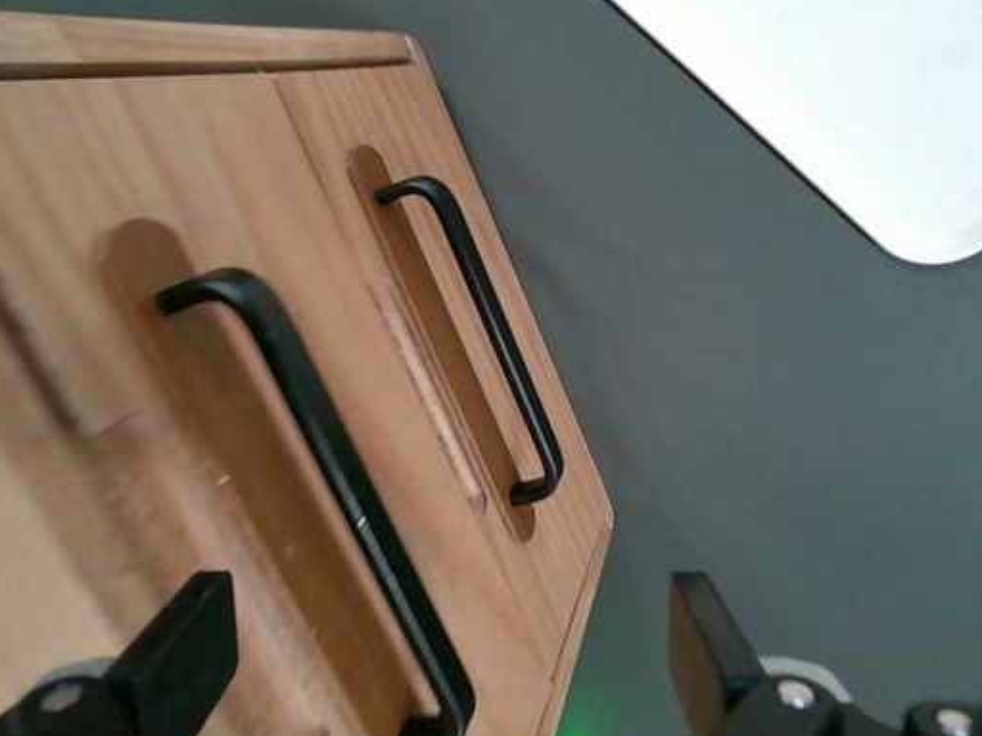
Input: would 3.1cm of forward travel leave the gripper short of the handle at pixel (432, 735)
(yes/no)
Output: Yes
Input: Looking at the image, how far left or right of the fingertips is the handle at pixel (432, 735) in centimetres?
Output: 1.0cm left
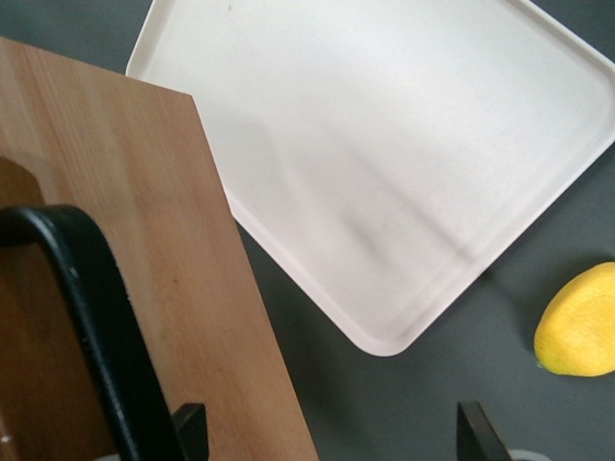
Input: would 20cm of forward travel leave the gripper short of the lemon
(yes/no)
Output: No
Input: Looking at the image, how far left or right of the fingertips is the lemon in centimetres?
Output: 15.9cm right
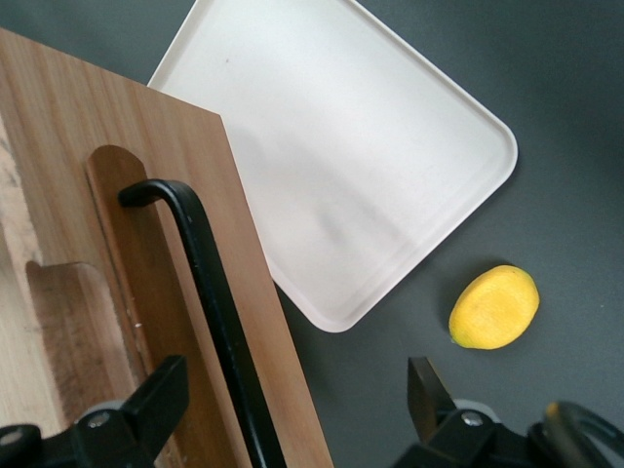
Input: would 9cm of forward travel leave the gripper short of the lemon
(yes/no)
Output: Yes
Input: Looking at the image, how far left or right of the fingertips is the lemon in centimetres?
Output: 15.8cm right
